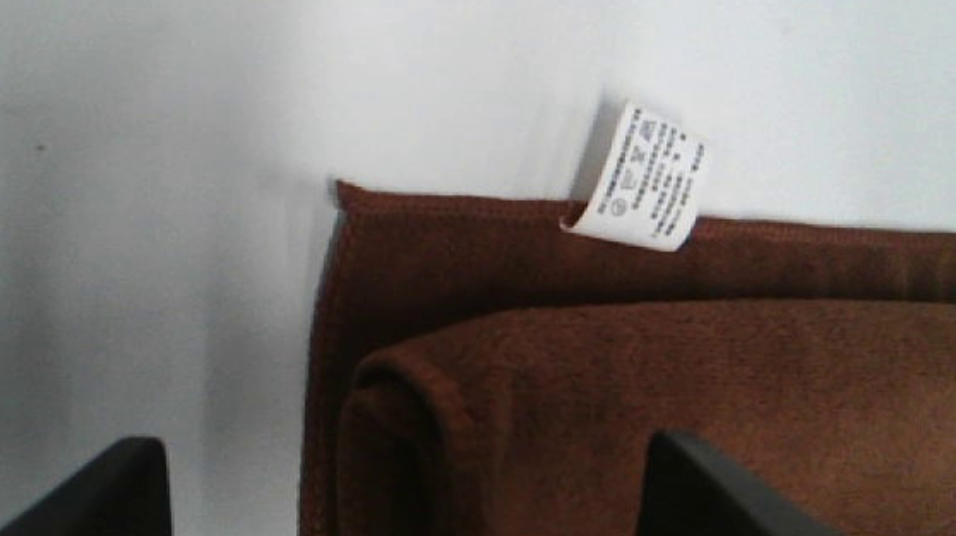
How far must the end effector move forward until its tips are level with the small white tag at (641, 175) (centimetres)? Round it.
Roughly 8 cm ahead of the tips.
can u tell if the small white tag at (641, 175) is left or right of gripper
From what I can see, right.
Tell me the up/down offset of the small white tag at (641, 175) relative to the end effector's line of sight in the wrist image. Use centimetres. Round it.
Around 3 cm up, I think.
